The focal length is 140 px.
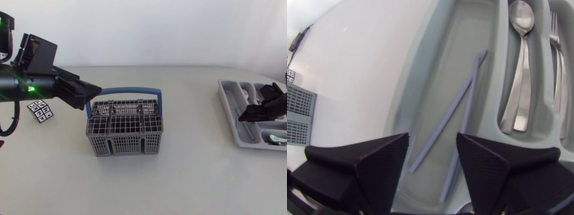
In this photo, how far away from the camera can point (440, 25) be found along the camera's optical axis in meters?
0.154

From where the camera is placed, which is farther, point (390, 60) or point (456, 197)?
point (390, 60)

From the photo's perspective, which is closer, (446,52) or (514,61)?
(514,61)

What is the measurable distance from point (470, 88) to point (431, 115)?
0.185ft

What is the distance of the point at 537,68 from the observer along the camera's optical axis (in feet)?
0.402

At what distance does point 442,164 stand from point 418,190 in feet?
0.155

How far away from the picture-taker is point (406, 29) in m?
0.206

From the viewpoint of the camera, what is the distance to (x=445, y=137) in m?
0.150

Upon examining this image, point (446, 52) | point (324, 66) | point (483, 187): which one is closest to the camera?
point (483, 187)

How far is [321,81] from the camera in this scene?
0.864ft

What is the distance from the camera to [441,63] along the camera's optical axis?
0.553 ft

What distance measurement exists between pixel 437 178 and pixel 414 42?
152 mm

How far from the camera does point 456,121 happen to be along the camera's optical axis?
0.150 metres

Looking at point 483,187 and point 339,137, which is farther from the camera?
point 339,137

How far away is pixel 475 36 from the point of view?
16.3cm

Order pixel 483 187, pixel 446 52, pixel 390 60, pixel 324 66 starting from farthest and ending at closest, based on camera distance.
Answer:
pixel 324 66, pixel 390 60, pixel 446 52, pixel 483 187

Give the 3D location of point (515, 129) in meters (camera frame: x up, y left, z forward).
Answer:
(-0.025, -0.092, 0.126)

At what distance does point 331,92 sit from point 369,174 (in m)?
0.268

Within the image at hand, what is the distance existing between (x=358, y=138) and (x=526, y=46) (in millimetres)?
274

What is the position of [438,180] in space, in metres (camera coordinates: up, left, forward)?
(-0.085, -0.009, 0.141)

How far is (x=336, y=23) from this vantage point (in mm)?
334

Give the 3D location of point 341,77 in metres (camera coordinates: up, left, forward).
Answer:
(0.058, 0.184, 0.233)

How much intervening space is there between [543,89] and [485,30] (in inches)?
4.49
